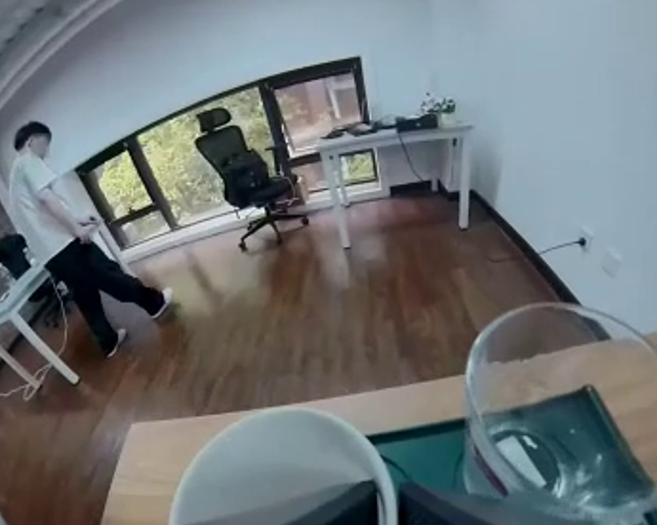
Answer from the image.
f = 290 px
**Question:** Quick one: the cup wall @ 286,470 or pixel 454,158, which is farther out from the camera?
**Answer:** pixel 454,158

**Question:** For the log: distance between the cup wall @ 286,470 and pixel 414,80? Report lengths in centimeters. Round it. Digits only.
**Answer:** 310

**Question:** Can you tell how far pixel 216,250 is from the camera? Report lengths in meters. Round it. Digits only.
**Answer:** 2.91

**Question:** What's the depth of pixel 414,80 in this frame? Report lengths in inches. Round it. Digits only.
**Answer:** 99

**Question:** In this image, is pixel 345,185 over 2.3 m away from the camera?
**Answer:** yes

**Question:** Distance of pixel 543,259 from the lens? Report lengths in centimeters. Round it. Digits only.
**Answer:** 141

